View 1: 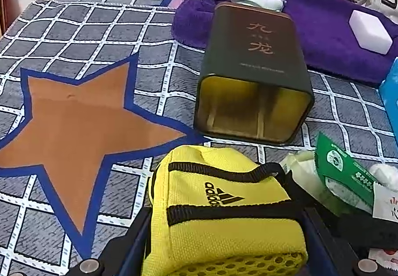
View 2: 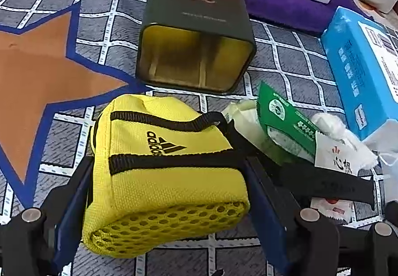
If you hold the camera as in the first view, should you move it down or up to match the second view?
down
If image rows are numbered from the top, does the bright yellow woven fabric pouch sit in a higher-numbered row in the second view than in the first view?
no
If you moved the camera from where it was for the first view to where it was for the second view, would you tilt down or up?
down
